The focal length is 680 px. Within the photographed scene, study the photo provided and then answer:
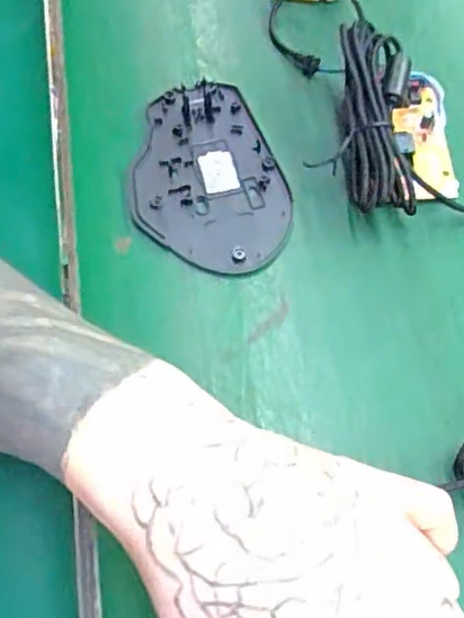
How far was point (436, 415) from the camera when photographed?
27.9 centimetres

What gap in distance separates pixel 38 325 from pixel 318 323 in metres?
0.123

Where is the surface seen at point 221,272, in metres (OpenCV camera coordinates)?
(-0.005, -0.017, 0.312)

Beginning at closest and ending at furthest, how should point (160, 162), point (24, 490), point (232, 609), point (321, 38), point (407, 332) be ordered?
1. point (232, 609)
2. point (24, 490)
3. point (407, 332)
4. point (160, 162)
5. point (321, 38)

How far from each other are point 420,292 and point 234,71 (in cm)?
15.7

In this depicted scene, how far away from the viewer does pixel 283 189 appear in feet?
1.074

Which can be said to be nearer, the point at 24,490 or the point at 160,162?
the point at 24,490

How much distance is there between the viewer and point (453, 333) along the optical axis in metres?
0.296

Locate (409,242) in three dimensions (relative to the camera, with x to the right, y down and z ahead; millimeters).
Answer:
(84, -32, 317)

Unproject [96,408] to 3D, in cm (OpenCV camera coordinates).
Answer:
(-4.2, 3.0, 21.1)

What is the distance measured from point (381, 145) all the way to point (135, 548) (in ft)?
0.701

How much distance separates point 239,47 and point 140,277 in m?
0.148

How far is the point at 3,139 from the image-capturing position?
0.391m

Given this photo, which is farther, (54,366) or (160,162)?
(160,162)

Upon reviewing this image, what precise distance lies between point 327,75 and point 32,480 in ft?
0.807

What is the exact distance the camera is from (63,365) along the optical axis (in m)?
0.219

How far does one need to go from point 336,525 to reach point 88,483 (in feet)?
0.247

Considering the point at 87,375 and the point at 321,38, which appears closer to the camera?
the point at 87,375

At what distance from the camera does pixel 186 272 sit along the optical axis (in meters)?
0.310

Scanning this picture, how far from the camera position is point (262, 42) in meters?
0.373

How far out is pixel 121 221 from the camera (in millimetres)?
328

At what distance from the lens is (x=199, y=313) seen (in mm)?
300

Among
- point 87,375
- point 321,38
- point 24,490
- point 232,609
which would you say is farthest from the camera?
point 321,38
